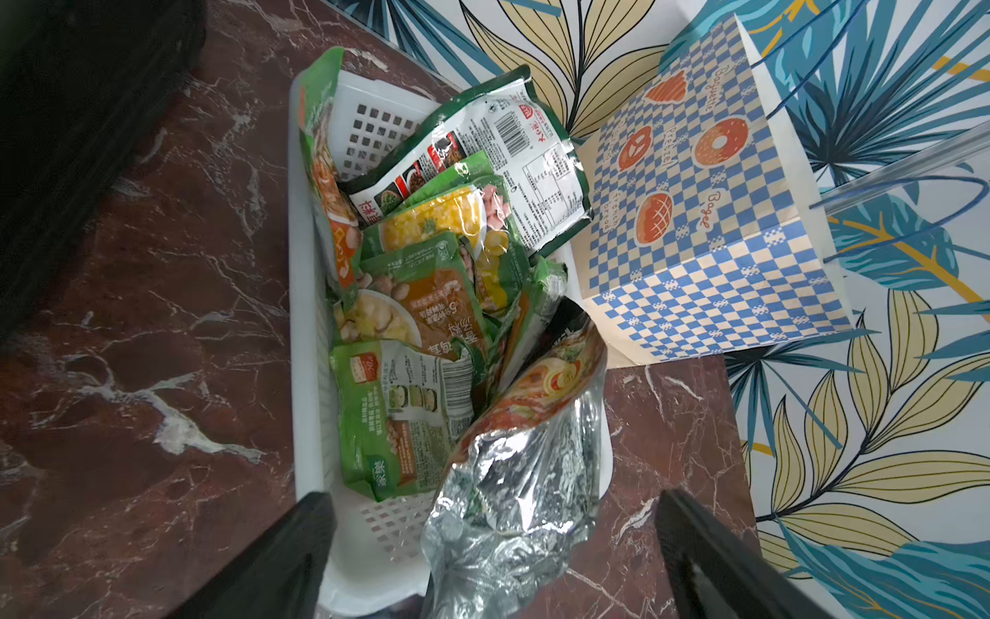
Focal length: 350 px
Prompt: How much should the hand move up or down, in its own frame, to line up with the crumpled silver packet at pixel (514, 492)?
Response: down by 2.1 inches

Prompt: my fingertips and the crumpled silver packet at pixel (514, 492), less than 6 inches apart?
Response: yes

